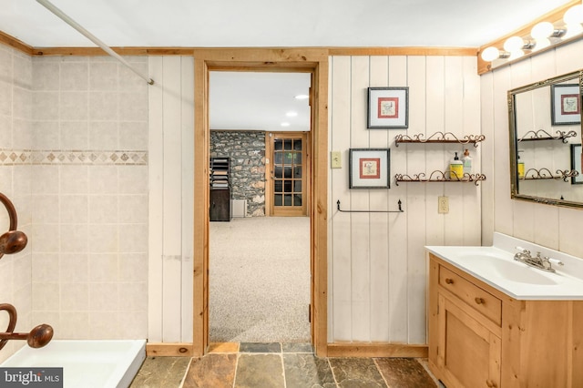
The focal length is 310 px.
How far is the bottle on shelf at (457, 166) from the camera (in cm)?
211.1
